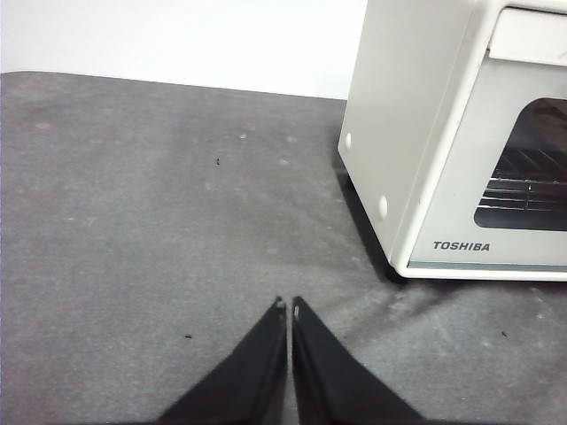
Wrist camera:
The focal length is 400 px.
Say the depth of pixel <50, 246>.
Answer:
30.6 cm
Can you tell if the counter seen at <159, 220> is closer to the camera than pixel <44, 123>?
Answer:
yes
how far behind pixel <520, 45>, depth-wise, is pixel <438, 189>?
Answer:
4.4 cm
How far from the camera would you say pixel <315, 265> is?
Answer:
32.4 cm
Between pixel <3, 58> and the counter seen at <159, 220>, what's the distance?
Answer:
50.9 cm
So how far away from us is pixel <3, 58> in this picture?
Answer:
63.4 cm
